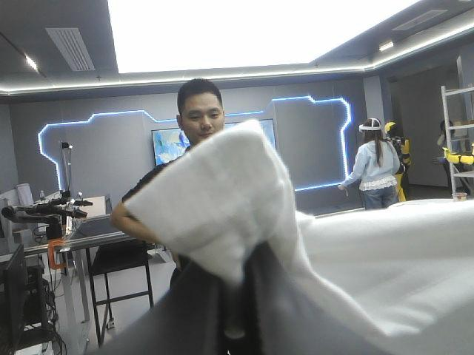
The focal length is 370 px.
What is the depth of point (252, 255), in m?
0.096
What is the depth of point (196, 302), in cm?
7.5
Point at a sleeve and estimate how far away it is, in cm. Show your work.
Location: (361, 158)
Endpoints: (349, 184), (365, 151)
Size in the image = √((365 − 349)² + (184 − 151)²) = 37 px
Actual size ≈ 37.3 cm
Depth = focal length × actual size / size in the image = 370 × 37.3 / 37 = 373.0 cm
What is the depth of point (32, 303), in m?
2.118
